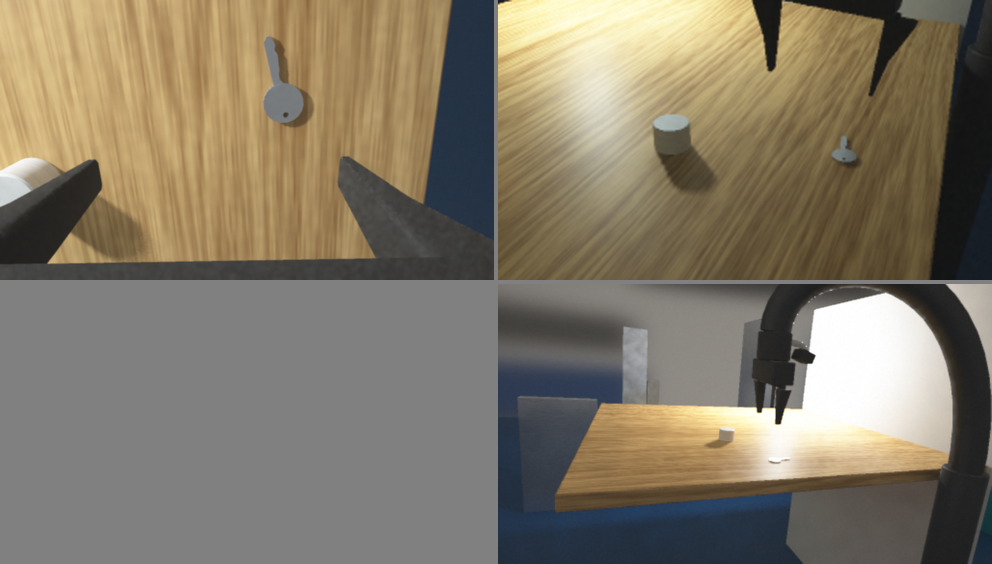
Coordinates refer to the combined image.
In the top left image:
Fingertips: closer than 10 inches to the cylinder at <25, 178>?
Yes

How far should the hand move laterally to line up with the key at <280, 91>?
Right by 3.6 centimeters

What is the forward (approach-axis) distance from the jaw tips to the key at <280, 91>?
8.8 centimeters

